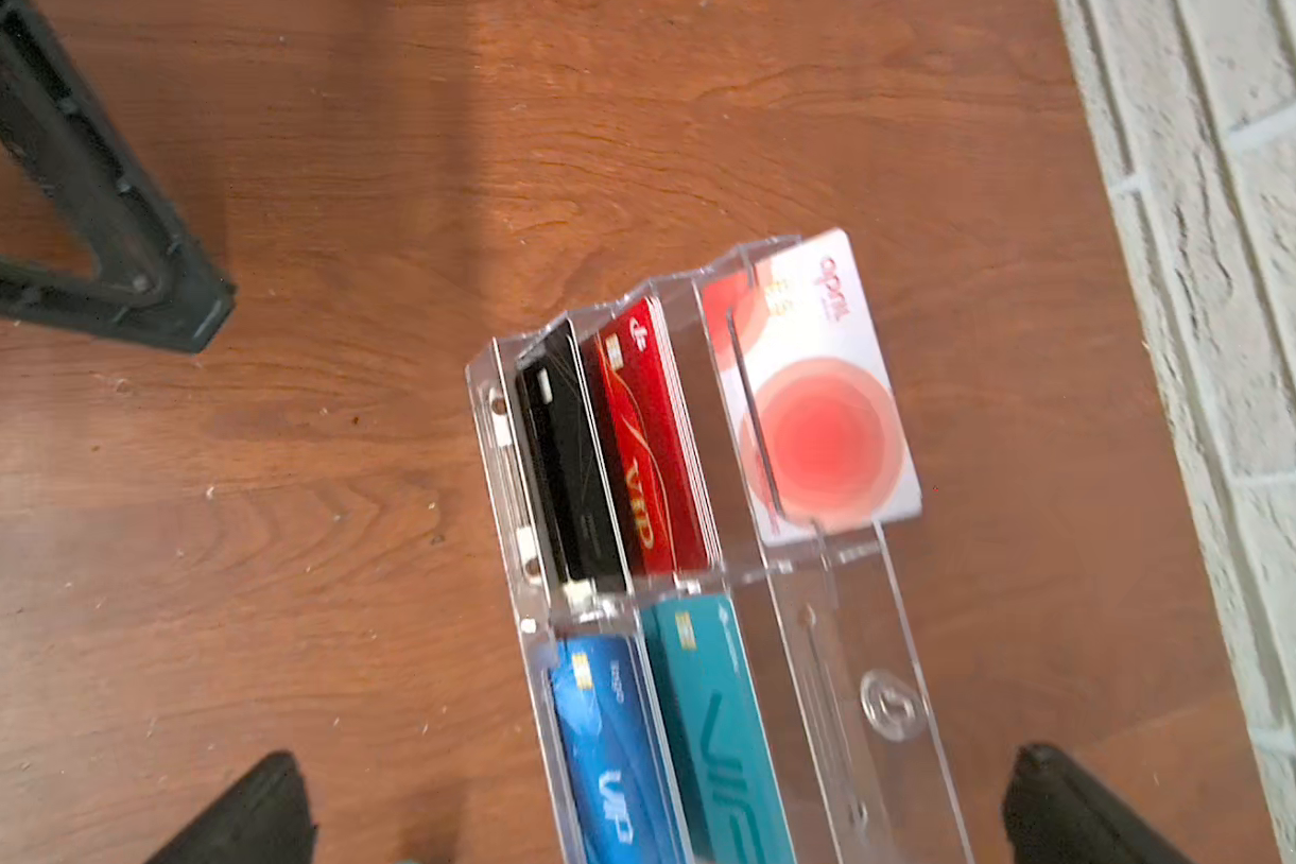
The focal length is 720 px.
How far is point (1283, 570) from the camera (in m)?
0.399
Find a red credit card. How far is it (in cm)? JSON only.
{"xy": [626, 358], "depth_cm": 25.7}
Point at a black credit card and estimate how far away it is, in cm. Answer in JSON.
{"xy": [569, 472], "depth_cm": 26.5}
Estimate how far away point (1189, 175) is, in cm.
43.1
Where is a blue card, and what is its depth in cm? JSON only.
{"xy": [633, 835], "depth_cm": 24.4}
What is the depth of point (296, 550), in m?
0.258
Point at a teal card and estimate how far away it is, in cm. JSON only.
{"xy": [725, 774], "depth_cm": 24.2}
